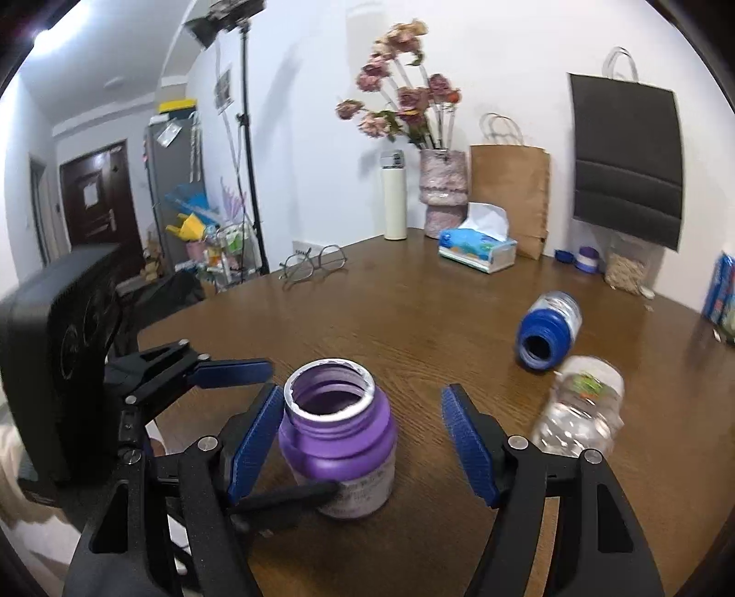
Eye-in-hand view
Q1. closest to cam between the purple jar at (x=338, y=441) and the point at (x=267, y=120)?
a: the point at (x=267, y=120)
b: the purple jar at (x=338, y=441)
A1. b

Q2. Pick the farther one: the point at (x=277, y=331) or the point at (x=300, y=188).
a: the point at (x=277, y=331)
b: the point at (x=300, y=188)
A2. b

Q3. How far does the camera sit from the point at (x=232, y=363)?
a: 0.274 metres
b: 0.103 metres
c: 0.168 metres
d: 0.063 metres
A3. c

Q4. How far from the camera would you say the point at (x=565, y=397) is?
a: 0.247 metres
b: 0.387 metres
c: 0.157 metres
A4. c

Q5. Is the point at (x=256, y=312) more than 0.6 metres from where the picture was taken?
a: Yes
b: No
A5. b

